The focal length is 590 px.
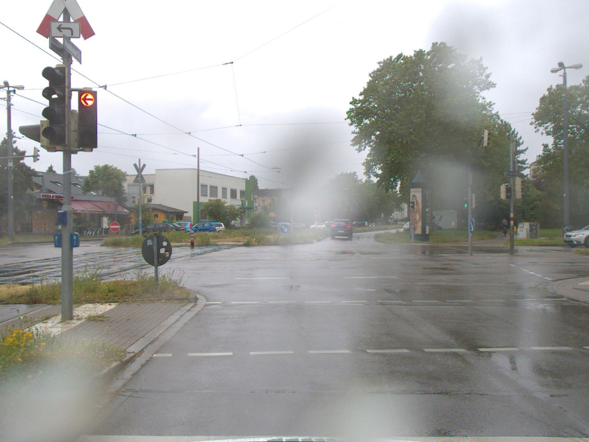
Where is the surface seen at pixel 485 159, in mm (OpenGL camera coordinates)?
(16241, 5001, -50813)

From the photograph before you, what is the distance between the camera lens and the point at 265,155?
36.0 m

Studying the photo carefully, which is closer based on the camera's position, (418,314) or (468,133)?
(418,314)

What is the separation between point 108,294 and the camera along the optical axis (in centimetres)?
1092

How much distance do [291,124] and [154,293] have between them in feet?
84.3

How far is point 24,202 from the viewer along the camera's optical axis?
49.5m

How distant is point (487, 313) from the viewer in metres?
10.0

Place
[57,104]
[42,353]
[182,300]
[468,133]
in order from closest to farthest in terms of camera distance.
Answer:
[42,353] → [57,104] → [182,300] → [468,133]

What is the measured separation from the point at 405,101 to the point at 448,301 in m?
45.9

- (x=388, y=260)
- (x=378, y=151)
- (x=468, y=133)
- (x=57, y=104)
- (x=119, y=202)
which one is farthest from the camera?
(x=119, y=202)

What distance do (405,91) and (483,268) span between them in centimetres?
3552

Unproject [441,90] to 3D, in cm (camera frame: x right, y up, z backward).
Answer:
(1260, 1070, -5126)

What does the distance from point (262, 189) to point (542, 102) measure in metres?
21.6

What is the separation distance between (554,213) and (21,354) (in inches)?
2941

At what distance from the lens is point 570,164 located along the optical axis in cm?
4104

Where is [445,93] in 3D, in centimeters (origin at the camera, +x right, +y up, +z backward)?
(1285, 1033, -5082)

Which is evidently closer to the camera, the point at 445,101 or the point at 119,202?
the point at 445,101

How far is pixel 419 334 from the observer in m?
7.95

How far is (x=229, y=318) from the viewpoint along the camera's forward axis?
9248 mm

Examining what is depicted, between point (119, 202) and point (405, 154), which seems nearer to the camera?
point (405, 154)

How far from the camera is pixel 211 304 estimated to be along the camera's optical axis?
10650 mm

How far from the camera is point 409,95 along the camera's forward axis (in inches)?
2029

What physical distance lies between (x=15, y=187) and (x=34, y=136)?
147 feet
